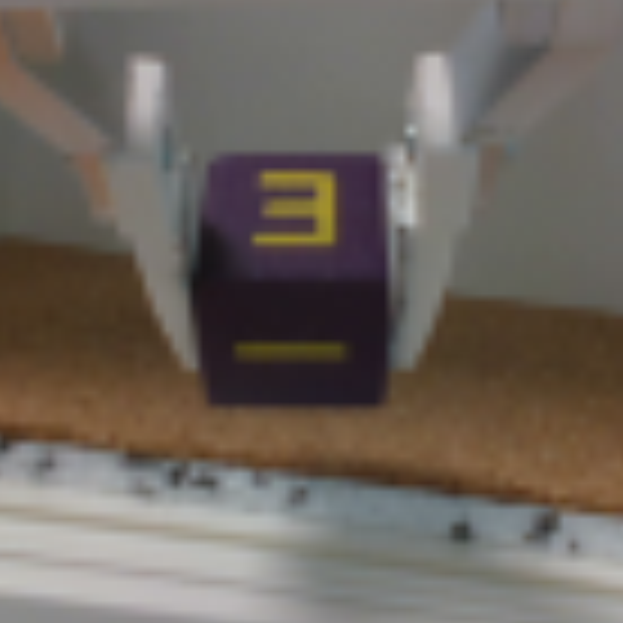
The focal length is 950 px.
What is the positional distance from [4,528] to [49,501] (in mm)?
16

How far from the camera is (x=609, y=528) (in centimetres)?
21.4

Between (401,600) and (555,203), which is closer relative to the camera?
(401,600)

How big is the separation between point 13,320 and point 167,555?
6.01 inches

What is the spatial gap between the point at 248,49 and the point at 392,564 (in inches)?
13.82

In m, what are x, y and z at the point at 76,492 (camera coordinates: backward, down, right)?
(-0.220, 0.042, -0.054)

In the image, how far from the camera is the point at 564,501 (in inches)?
8.42

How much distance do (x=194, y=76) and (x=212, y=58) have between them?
13mm

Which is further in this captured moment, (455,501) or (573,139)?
(573,139)

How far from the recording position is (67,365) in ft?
0.904

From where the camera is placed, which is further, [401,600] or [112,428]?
[112,428]

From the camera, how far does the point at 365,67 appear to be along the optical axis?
0.491 m

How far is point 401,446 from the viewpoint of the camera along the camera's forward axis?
0.233m

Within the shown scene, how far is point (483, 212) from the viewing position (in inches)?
19.38

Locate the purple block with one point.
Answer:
(302,320)

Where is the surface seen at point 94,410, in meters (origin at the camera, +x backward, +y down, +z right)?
(-0.237, 0.025, -0.054)

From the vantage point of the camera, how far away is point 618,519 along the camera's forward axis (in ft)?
0.701

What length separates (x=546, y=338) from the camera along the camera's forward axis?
0.398 m
